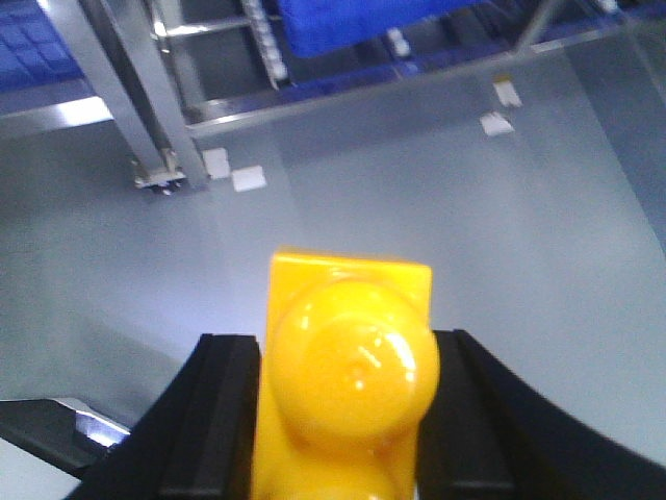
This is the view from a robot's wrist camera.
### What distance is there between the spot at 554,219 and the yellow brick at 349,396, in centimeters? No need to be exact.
122 centimeters

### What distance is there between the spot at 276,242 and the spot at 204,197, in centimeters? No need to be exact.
18 centimeters

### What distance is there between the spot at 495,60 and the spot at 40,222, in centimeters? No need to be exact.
97 centimeters

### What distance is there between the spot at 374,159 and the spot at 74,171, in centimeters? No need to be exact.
71 centimeters

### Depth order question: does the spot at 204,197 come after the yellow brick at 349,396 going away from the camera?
yes

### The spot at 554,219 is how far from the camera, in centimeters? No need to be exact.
120 centimeters

